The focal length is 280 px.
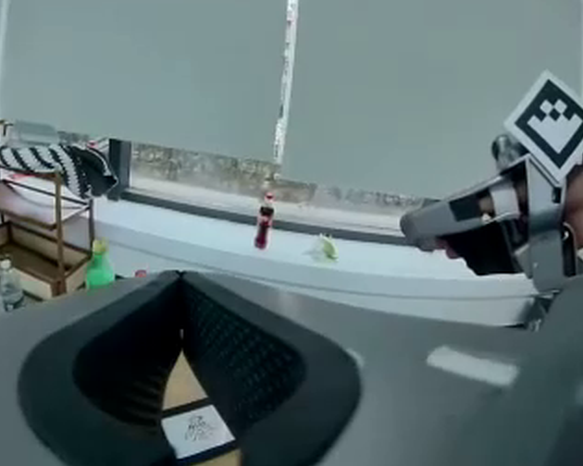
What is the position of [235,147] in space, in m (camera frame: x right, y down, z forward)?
(-0.240, -0.386, 1.225)

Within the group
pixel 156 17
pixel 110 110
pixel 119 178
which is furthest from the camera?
pixel 119 178

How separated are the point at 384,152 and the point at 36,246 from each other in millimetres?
1897

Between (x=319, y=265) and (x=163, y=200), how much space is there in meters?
0.851

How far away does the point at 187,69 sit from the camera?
1.051 metres

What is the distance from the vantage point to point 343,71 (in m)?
1.126

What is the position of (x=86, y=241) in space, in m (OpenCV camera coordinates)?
(-0.996, 0.105, 1.179)

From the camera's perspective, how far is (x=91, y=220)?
1.103 metres

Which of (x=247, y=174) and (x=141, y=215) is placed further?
(x=247, y=174)

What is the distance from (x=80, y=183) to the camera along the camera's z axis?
0.862 meters

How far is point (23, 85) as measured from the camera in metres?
0.962

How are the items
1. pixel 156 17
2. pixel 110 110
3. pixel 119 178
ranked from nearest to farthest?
pixel 156 17 → pixel 110 110 → pixel 119 178

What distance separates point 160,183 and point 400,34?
1.444 meters

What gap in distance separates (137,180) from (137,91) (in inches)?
21.75

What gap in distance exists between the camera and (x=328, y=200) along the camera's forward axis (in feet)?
5.056

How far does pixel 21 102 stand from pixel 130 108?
0.820 metres

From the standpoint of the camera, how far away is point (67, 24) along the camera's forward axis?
2.812ft

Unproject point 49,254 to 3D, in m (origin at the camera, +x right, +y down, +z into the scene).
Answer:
(-1.286, 0.216, 1.204)

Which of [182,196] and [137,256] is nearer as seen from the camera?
[137,256]

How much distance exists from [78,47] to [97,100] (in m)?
0.333

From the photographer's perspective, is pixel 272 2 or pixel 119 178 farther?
pixel 119 178

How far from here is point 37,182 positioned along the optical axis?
1144 mm

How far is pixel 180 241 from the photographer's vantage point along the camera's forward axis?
1.188m
